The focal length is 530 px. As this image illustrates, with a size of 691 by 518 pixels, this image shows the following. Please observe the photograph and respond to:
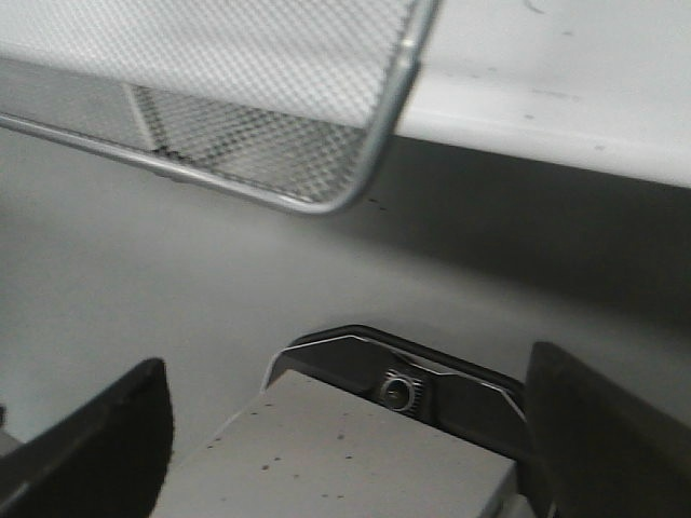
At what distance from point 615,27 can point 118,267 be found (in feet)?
4.444

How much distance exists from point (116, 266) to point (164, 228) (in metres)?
0.184

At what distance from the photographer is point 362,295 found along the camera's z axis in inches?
42.29

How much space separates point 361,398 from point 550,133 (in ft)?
2.161

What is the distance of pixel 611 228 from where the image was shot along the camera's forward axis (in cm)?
87.7

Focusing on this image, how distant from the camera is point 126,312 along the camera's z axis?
4.450 ft

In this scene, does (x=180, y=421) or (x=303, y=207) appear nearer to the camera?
(x=303, y=207)

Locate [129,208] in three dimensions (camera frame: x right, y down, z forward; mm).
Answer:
(-550, -98, 1381)

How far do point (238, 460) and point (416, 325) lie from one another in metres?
0.469

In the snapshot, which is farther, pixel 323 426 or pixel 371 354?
pixel 371 354

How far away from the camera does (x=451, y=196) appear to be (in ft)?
3.291

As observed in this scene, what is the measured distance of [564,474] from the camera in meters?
0.101

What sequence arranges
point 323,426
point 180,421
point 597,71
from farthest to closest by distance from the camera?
point 180,421
point 323,426
point 597,71

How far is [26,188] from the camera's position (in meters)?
1.542

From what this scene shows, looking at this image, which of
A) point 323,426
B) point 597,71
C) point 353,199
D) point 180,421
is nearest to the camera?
point 353,199

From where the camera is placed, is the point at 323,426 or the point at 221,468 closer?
the point at 221,468

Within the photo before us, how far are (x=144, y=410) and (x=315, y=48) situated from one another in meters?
0.229

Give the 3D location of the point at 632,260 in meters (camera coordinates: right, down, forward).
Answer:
(0.467, 0.023, 0.863)

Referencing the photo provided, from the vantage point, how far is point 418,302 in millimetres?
1020

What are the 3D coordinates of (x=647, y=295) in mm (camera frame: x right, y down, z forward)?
(484, 77, 850)

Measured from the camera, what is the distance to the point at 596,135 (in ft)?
0.730

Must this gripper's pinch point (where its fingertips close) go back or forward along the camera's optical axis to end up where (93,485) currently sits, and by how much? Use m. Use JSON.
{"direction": "back", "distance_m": 0.034}

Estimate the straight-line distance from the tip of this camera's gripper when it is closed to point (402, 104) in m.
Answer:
0.072

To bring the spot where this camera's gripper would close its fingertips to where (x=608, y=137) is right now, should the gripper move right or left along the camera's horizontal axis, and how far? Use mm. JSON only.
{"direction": "right", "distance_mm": 107}

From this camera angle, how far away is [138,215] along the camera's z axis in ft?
4.479

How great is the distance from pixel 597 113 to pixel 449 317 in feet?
2.609

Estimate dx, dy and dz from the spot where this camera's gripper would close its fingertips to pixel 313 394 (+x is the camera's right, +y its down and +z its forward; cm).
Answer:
(-4.7, 19.5, 69.9)
